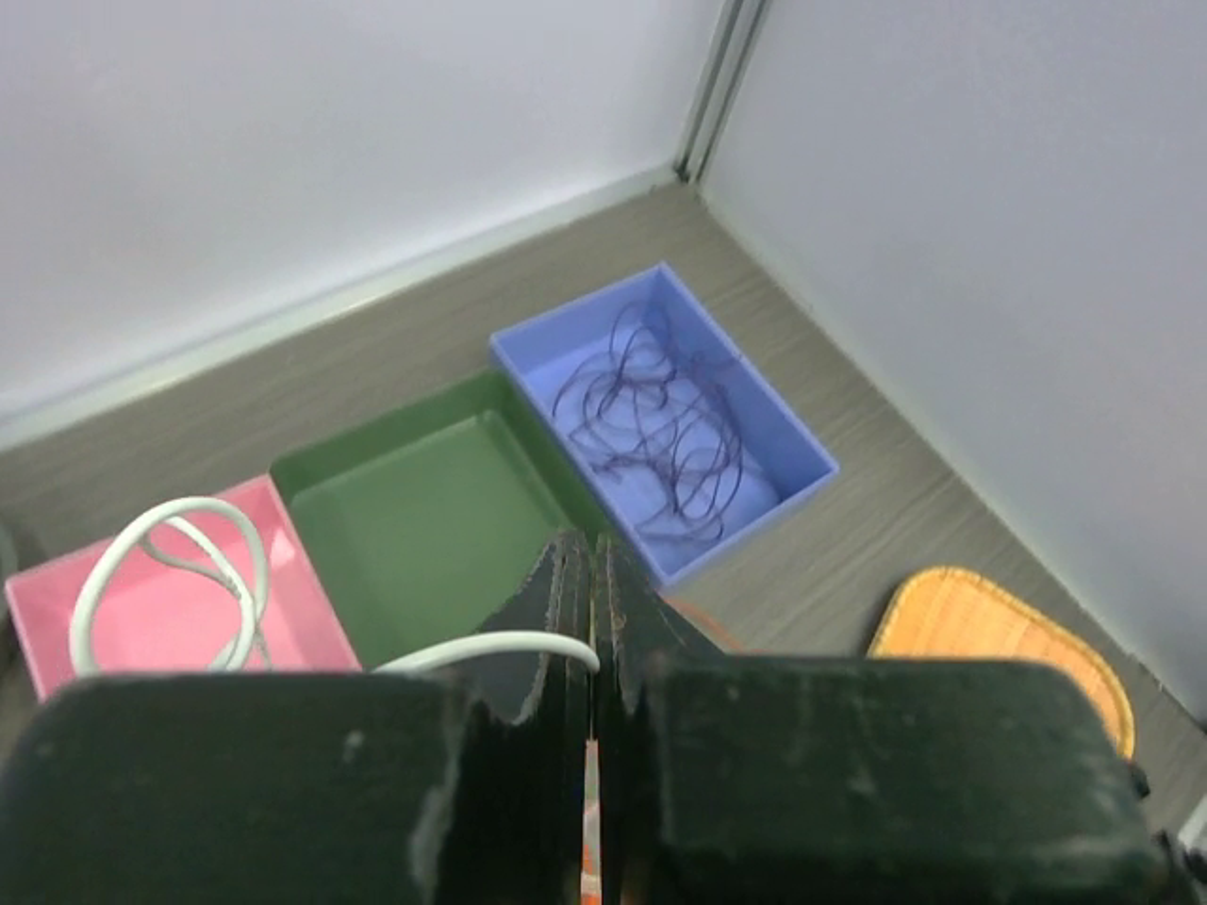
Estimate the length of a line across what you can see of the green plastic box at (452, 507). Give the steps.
Actual size ≈ 19.2 cm
Edge pixels: (317, 572), (563, 454)
Size in the image = √((563 - 317)² + (572 - 454)²) = 273 px
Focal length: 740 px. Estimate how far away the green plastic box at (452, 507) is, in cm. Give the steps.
Depth = focal length · actual size / size in the image = 740 · 19.2 / 273 = 52.0 cm
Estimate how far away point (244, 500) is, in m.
0.471
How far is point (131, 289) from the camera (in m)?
0.528
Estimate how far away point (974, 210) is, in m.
0.588
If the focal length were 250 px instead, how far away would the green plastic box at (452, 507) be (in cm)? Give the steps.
Depth = focal length · actual size / size in the image = 250 · 19.2 / 273 = 17.6 cm
